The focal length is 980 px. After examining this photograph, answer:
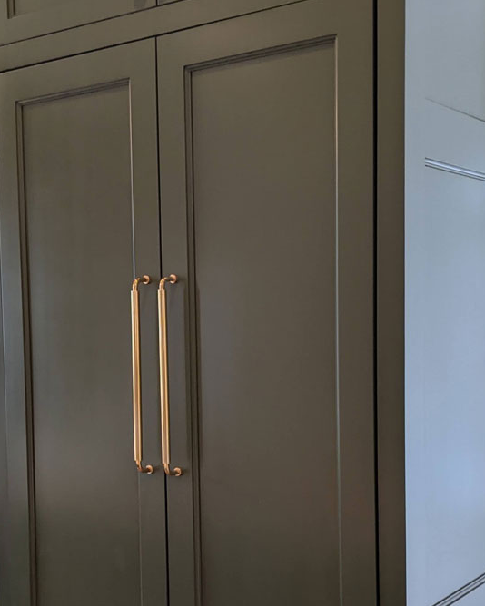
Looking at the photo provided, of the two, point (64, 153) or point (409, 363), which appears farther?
point (64, 153)

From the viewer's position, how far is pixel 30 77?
195 cm

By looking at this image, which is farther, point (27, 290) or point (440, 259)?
point (27, 290)

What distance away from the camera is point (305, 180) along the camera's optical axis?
1599 millimetres

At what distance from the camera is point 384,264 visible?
151 centimetres

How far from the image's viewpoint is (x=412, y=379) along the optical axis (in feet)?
5.03

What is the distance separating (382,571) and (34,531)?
0.78 meters

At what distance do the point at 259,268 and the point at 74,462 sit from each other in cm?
57

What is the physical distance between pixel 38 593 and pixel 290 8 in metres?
1.22

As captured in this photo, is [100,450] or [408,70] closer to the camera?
[408,70]

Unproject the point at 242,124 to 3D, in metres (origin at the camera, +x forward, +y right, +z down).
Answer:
(1.67, 0.00, -0.29)

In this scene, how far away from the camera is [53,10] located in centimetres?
191

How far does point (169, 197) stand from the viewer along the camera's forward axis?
1.75 metres

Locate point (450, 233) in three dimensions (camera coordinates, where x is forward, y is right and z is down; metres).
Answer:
(1.70, 0.35, -0.11)

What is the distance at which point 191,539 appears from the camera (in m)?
1.71

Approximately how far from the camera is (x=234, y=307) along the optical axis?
1.67m

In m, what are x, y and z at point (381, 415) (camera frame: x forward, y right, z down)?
(1.52, 0.21, 0.17)

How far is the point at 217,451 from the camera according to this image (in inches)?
66.6

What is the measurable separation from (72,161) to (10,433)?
57 centimetres

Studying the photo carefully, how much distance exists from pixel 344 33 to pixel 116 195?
516 mm

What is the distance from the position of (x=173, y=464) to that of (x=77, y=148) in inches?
24.9
